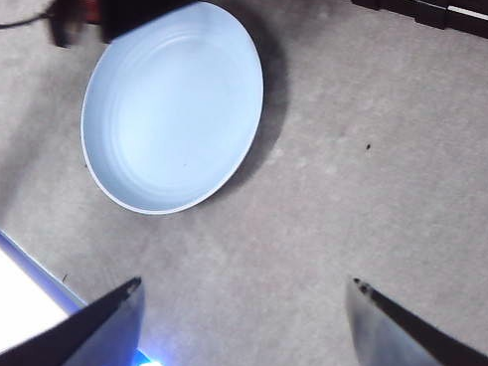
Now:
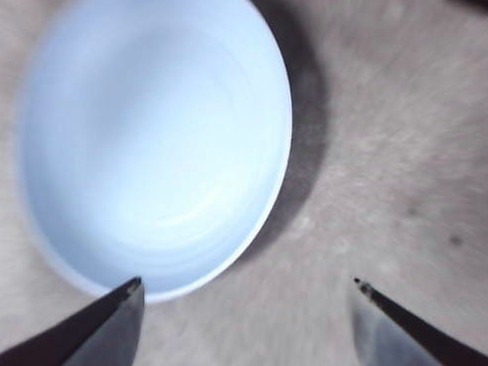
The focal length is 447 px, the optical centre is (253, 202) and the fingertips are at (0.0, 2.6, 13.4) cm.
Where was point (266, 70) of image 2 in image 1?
[247, 59]
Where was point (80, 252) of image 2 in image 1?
[132, 196]
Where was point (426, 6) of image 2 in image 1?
[341, 11]
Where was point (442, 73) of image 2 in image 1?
[355, 48]
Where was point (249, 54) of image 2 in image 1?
[236, 50]
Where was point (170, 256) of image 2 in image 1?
[189, 188]
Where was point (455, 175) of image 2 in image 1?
[365, 107]
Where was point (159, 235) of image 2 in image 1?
[181, 177]
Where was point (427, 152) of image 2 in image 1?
[348, 96]
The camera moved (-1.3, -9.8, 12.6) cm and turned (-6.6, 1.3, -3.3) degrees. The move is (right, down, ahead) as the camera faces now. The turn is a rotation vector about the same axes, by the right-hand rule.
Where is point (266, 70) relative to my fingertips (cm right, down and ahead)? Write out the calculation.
Match in image 1: (247, 59)
Lens distortion: small
Without the rotation = (247, 59) rotated by (6.6, -1.3, 3.3) degrees = (246, -1)
Shift in y = -1 - 70 = -71 px
Pixels from centre = -1 - 202 = -203 px
Depth = (focal length · move down - pixels from centre · move ahead) / shift = (447 · (-9.8) - (-203) · 12.6) / (-71) = (-4380.6 - (-2557.8)) / (-71) = -1822.8 / (-71) = 25.7 cm
Right of the camera = (x - centre x) · depth / focal length = (266 - 253) · 25.7 / 447 = 0.7 cm
Down from the camera = (y - centre y) · depth / focal length = (70 - 202) · 25.7 / 447 = -7.6 cm
Offset = (right, down, depth) - fingertips = (0.7, -7.6, 25.7) - (0.0, 2.6, 13.4) = (0.7, -10.2, 12.3) cm
Between the fingers? no
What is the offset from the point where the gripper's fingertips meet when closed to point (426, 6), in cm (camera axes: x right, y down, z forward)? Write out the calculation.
Match in image 1: (341, 11)
Lens distortion: small
Without the rotation = (341, 11) rotated by (6.6, -1.3, 3.3) degrees = (348, -47)
Shift in x = 348 - 426 = -78 px
Pixels from centre = 348 - 253 = 95 px
Depth = (focal length · move right - pixels from centre · move ahead) / shift = (447 · (-1.3) - 95 · 12.6) / (-78) = (-581.1 - 1197) / (-78) = -1778.1 / (-78) = 22.8 cm
Right of the camera = (x - centre x) · depth / focal length = (426 - 253) · 22.8 / 447 = 8.8 cm
Down from the camera = (y - centre y) · depth / focal length = (6 - 202) · 22.8 / 447 = -10.0 cm
Offset = (right, down, depth) - fingertips = (8.8, -10.0, 22.8) - (0.0, 2.6, 13.4) = (8.8, -12.6, 9.4) cm
Between the fingers? no
